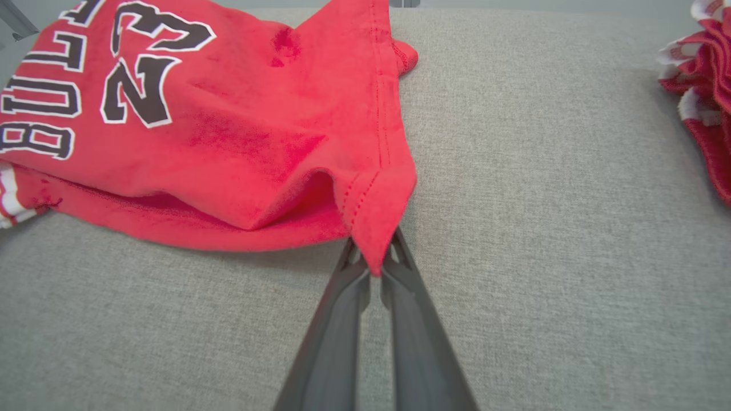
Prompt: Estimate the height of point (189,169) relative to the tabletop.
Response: 0.030 m.

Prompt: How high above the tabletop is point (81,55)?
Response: 0.051 m.

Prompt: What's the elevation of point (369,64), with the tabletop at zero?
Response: 0.017 m.

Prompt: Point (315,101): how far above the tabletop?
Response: 0.017 m.

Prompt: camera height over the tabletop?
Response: 0.149 m.

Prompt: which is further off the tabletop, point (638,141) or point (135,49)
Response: Point (135,49).

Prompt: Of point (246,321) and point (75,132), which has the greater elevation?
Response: Point (75,132).

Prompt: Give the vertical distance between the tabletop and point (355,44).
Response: 0.019 m.

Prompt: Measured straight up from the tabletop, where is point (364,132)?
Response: 0.016 m.

